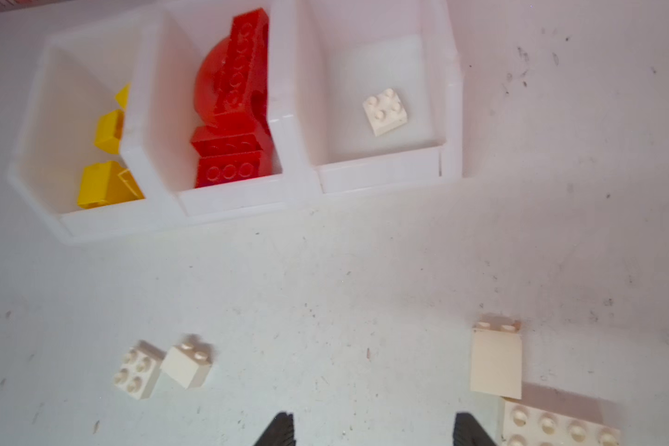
Q: Would light from a torch held at the white eight-stud brick at <561, 440> have to travel right or left across the picture to reach the single white brick at <384, 110>?
A: left
Q: Which way, right or left in the image, would the white eight-stud brick at <561, 440> be shoved if the single white brick at <384, 110> were pushed straight into it?
A: right
Q: If a cord tied at the lens exactly reached the single white brick at <384, 110>, would it be too short for the white eight-stud brick at <561, 440>?
A: no
